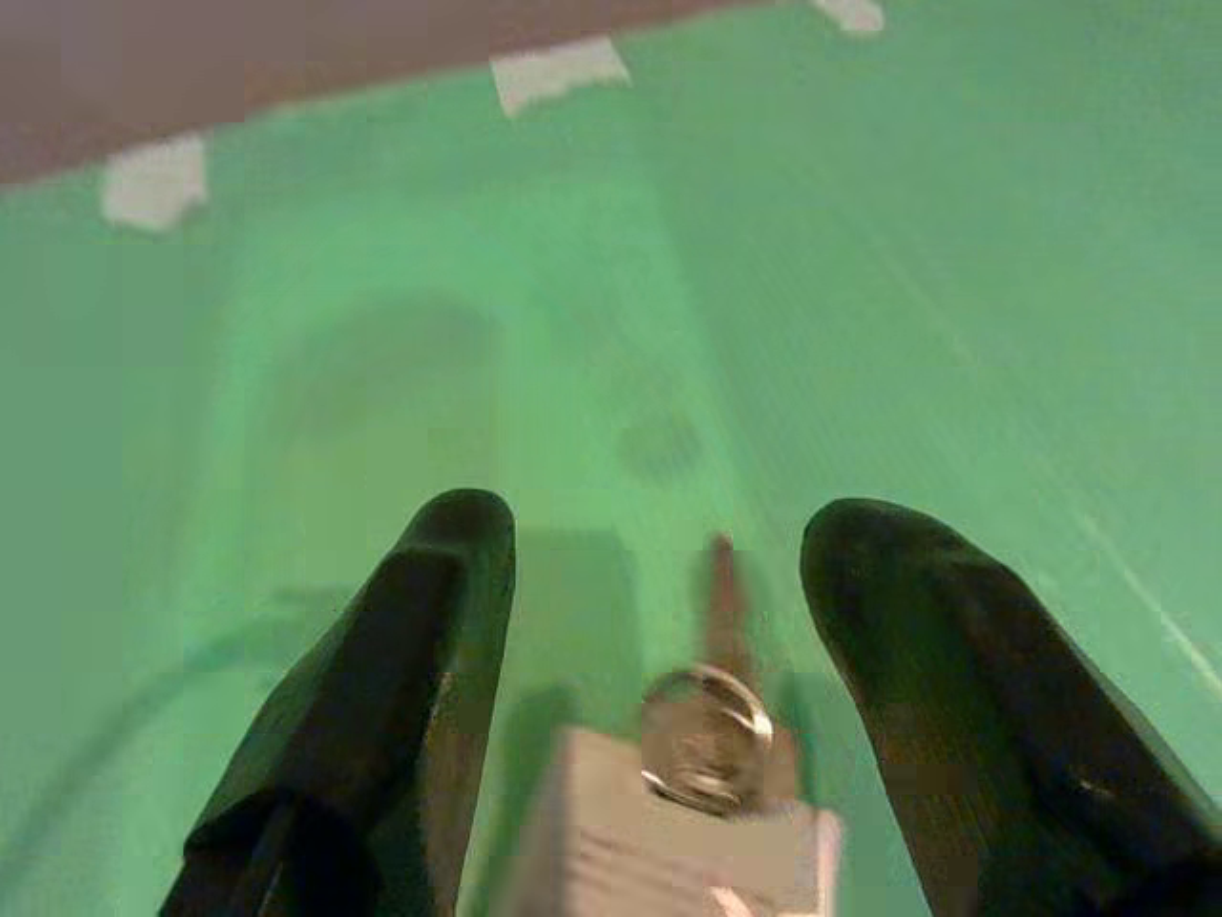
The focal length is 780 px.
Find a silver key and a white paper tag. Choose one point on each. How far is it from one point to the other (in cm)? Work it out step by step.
Silver key: at (707, 726), depth ≈ 13.8 cm
White paper tag: at (608, 849), depth ≈ 12.5 cm
Gap across the image ≈ 2.3 cm
Depth gap = 13.8 − 12.5 = 1.3 cm
Total distance = √(gap across the image² + depth gap²) = √(2.3² + 1.3²) = 2.6 cm
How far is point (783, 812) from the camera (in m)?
0.127
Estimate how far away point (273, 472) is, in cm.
18.5
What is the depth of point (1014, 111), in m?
0.233
